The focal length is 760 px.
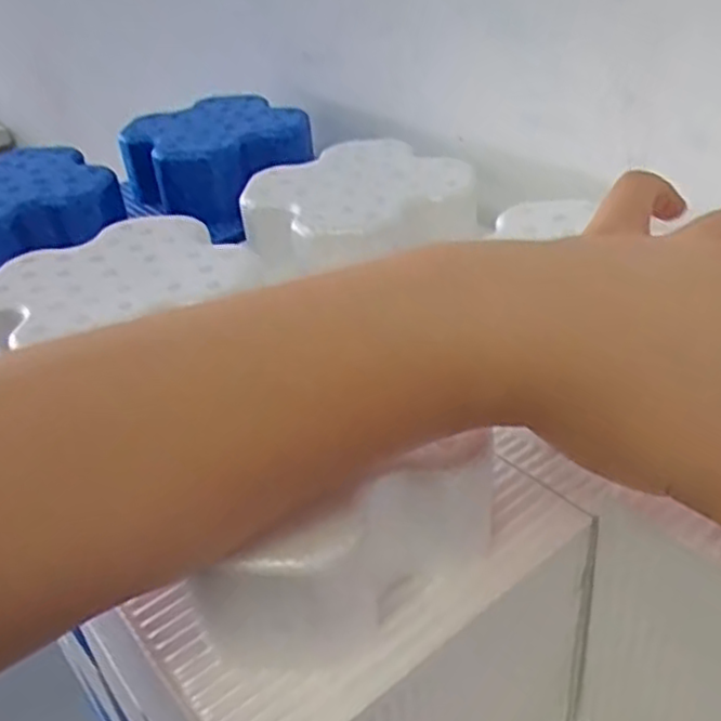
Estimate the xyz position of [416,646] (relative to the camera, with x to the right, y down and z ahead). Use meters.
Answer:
(0.017, 0.090, 0.238)

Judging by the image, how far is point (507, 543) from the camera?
26.8cm

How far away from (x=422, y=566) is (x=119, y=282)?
19.8cm

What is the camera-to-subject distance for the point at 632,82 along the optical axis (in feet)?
1.272

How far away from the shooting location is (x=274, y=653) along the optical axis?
239mm

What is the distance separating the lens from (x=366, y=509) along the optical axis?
0.221m

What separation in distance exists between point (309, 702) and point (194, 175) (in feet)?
1.167

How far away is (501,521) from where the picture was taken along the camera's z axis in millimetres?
278

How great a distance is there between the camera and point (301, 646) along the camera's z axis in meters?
0.238

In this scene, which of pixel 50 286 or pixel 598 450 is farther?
pixel 50 286

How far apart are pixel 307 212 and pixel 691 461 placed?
0.798 ft

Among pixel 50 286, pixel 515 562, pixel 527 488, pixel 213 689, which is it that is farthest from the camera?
pixel 50 286

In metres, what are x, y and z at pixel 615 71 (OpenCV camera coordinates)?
(0.132, -0.149, 0.392)

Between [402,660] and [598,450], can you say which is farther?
[402,660]

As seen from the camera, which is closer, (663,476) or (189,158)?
(663,476)

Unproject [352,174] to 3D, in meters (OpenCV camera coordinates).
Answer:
(-0.005, -0.105, 0.429)

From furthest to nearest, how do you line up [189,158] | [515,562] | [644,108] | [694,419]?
1. [189,158]
2. [644,108]
3. [515,562]
4. [694,419]

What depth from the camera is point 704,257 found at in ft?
0.766

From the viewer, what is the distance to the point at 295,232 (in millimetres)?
392

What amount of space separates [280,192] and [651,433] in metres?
0.274

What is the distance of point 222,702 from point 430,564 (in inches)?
3.15

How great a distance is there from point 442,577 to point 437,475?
4.5cm

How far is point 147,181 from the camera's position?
1.718 feet
